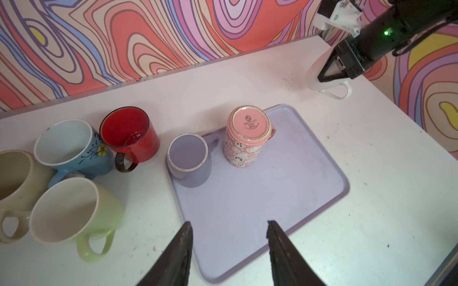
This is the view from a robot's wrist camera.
Input: which way should the gripper go, right or left, to give the purple mug near (189,150) more room?
Output: right
Input: Taking the blue flowered mug near (70,148) as the fixed target, in which direction, right or left, must the pink mug near (250,129) travel within the frame?
Output: left
Input: With respect to the tray near (294,181), is the red mug near (127,133) on the right or the left as seen in the photo?
Output: left
Input: To head to the tray near (294,181), should the pink mug near (250,129) move down or up in the image?
Output: down
